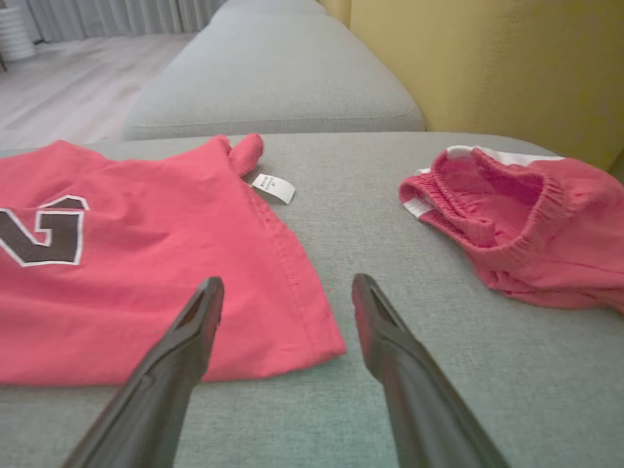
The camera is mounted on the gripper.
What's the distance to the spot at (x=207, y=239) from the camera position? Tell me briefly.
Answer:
22.1 cm from the camera.
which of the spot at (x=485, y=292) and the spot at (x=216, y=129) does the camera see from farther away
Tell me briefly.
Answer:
The spot at (x=216, y=129) is farther.
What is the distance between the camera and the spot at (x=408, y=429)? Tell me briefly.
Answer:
Depth: 6.3 cm.
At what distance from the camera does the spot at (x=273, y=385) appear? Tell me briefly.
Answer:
About 15.5 cm from the camera.
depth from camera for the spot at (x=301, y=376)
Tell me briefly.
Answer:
Somewhere near 15.9 cm.
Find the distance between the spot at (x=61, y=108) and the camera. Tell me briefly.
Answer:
Approximately 156.2 cm.
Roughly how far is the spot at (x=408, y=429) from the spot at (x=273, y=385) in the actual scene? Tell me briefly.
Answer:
I get 10.6 cm.
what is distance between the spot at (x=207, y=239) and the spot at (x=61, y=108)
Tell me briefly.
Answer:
approx 192.4 cm
